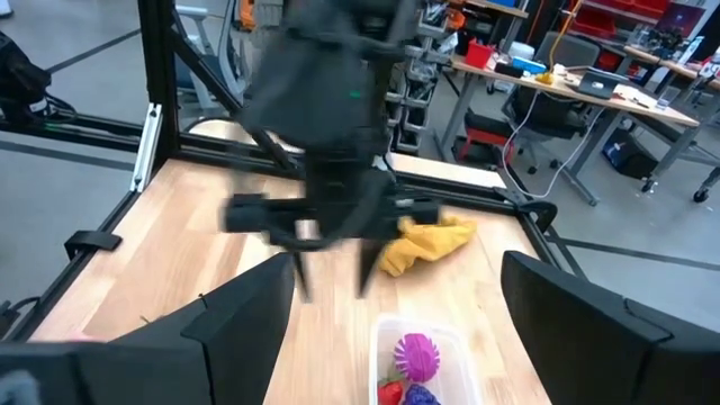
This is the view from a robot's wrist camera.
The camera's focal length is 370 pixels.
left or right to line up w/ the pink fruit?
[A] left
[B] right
B
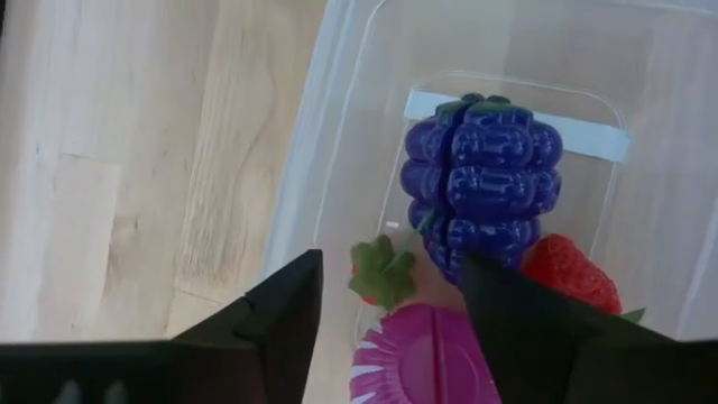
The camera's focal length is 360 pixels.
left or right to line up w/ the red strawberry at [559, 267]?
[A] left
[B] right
B
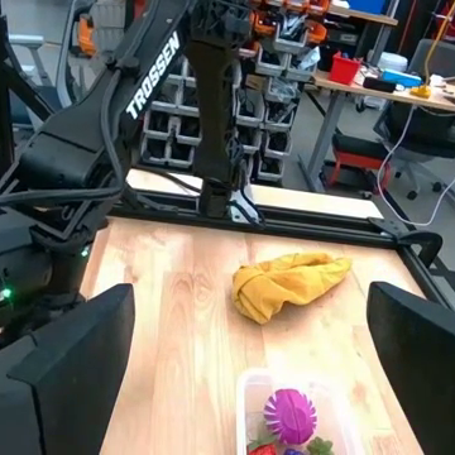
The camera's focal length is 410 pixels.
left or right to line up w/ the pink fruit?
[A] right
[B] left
A
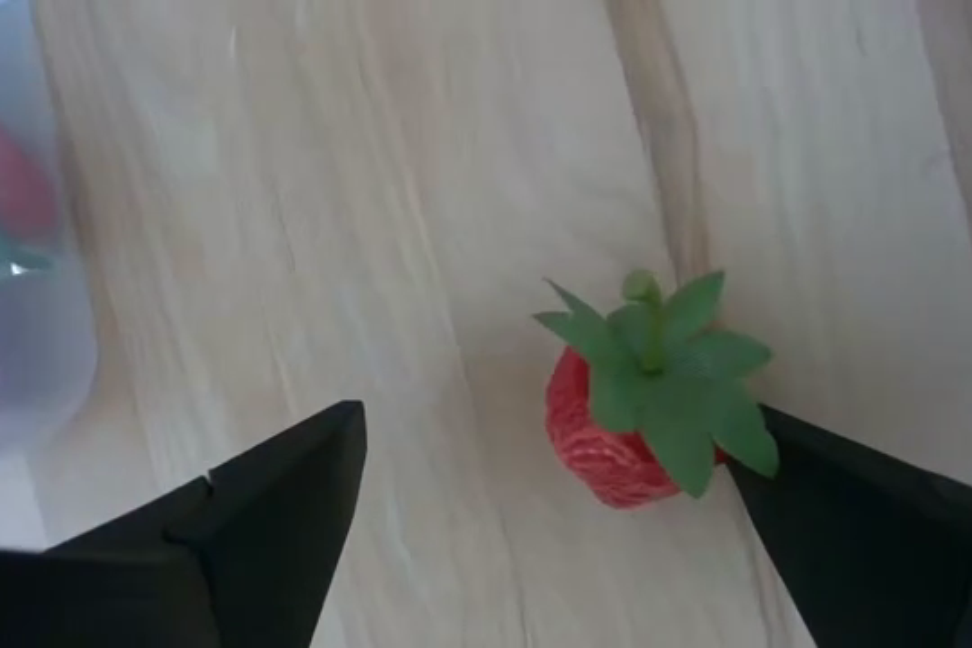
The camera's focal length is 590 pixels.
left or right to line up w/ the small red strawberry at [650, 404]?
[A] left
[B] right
B
